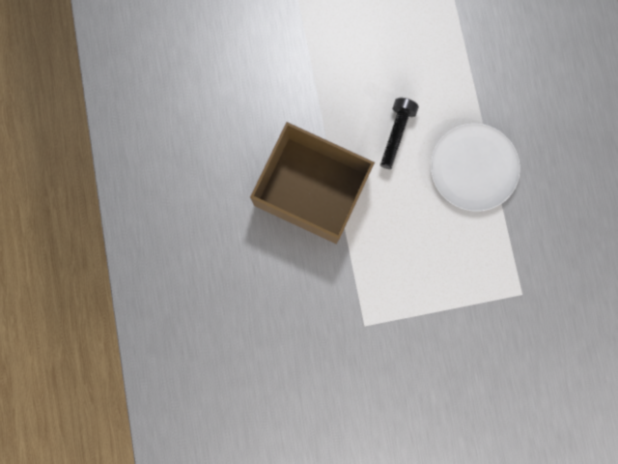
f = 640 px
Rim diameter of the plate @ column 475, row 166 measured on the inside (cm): 13.2
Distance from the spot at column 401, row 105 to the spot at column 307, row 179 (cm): 17.6
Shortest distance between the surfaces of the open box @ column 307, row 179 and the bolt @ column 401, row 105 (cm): 1.6
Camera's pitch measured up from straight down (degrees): 6
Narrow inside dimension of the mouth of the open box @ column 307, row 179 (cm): 11.1
